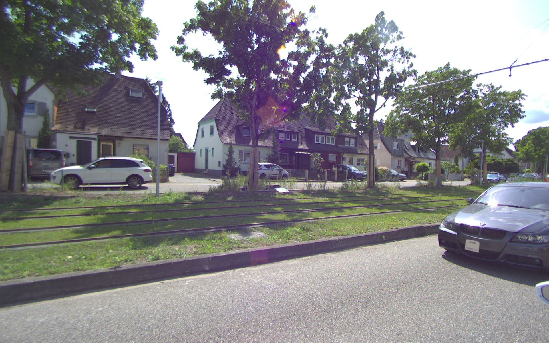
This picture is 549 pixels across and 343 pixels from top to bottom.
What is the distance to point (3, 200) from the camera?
9462mm

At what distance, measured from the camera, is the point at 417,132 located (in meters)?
29.9

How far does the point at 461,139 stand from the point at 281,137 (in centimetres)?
2034

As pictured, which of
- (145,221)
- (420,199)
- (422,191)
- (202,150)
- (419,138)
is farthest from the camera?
(202,150)

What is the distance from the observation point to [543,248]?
14.5 feet

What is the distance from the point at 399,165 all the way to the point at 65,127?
45.0m

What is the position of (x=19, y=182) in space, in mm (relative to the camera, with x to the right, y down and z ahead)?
(-10083, 335, 11044)

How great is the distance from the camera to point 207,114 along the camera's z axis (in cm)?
3280

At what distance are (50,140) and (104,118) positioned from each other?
13.6ft

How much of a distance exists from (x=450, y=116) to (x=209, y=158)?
24.5 metres

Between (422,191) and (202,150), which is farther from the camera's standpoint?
(202,150)

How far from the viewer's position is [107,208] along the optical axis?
8.93 meters

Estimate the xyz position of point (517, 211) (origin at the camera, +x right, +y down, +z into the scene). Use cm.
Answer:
(439, 66, 513)

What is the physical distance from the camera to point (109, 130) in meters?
23.7

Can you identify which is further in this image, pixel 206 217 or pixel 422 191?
pixel 422 191

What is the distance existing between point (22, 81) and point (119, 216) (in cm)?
842

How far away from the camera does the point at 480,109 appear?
3087cm

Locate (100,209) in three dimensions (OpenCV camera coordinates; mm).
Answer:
(-5535, 1090, 8843)

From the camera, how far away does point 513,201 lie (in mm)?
5550

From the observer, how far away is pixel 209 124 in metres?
31.9

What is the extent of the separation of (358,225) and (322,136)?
3128cm

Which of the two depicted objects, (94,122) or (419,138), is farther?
(419,138)

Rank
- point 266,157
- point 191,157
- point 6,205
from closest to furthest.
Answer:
point 6,205 < point 266,157 < point 191,157
